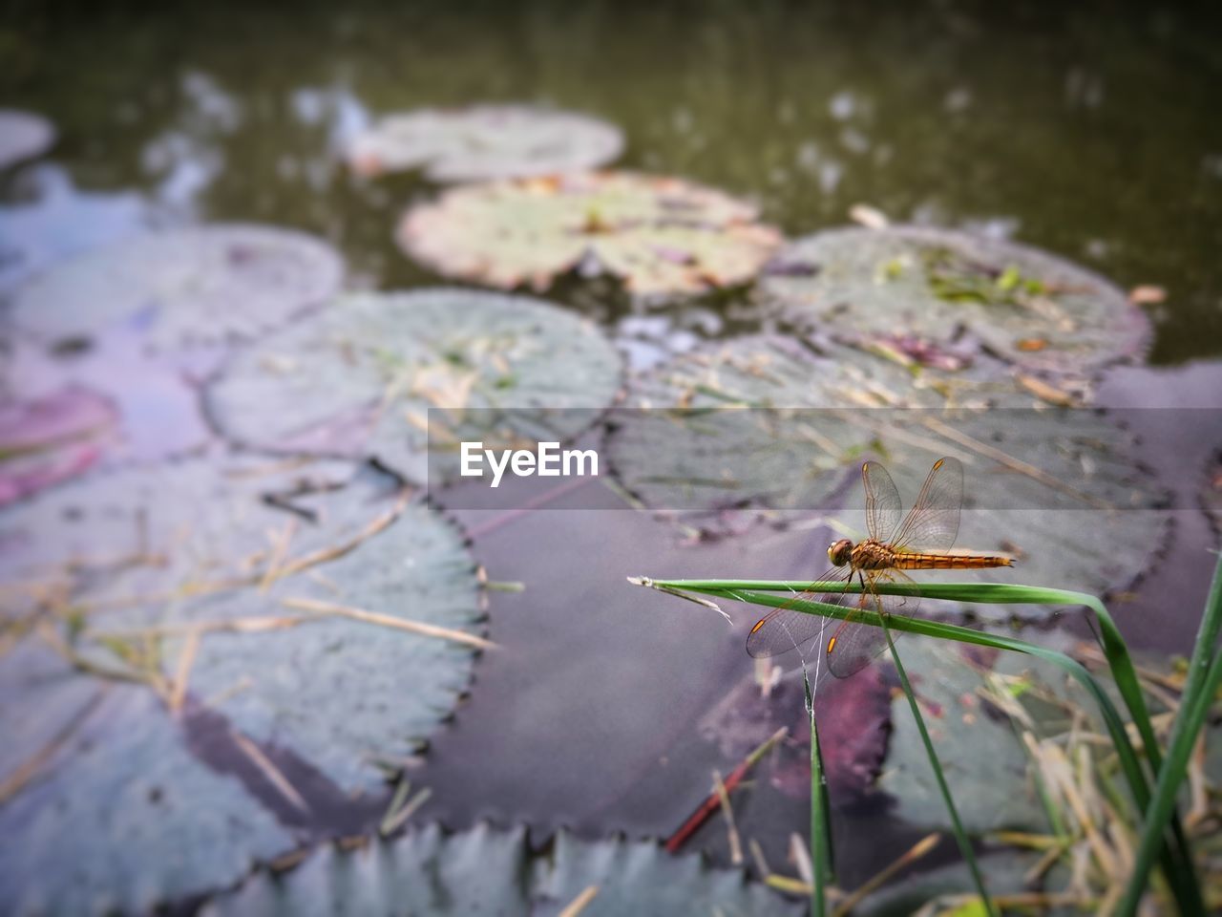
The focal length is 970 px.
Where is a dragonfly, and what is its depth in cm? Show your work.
Pixel: (876, 567)
Edge pixels: (771, 655), (962, 465)
Size in the image = sqrt((962 - 771)^2 + (655 - 465)^2) = 269 px
Real size: about 5.8 cm
Distance from the camera = focal length * real size / size in the image = 970 * 5.8 / 269 = 20.9 cm
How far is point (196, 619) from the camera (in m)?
0.275
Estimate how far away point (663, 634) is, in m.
0.217
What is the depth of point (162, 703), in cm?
25.3
